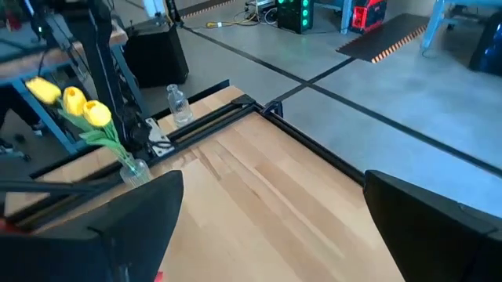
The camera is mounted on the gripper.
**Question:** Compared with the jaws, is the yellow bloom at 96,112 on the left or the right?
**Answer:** Left

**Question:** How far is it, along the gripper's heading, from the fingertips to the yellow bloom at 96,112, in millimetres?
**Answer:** 279 mm

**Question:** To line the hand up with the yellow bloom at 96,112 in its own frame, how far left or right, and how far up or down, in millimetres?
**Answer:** Left by 243 mm, down by 42 mm

